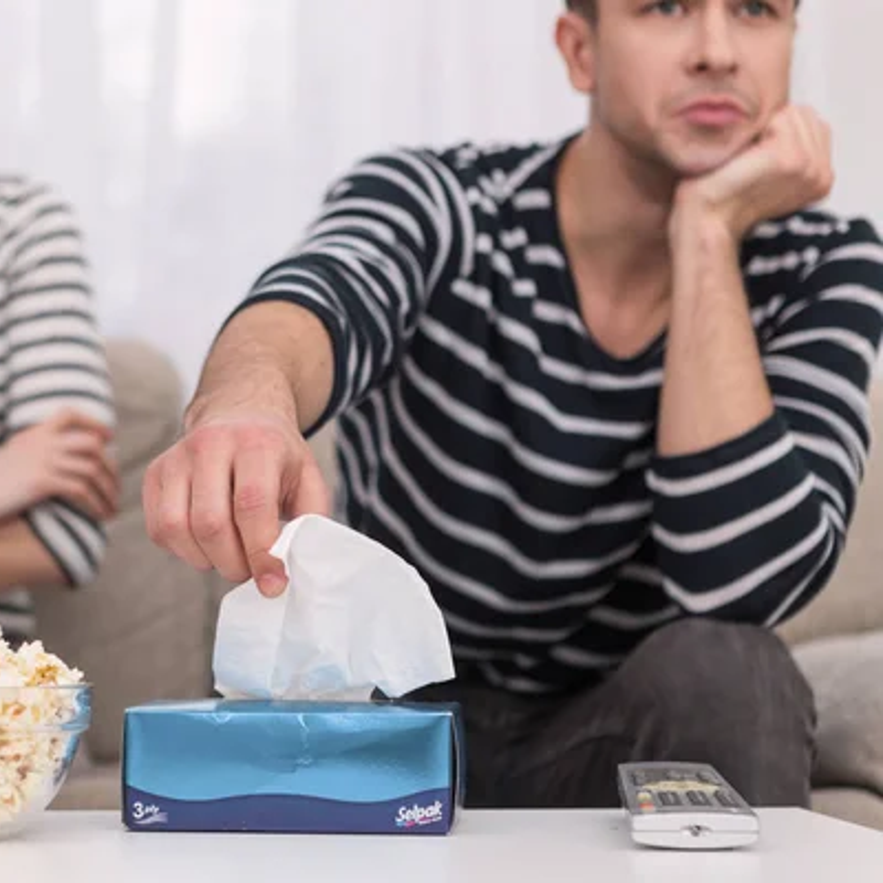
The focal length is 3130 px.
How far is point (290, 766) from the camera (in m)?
1.859
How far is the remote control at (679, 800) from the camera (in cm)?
181.3
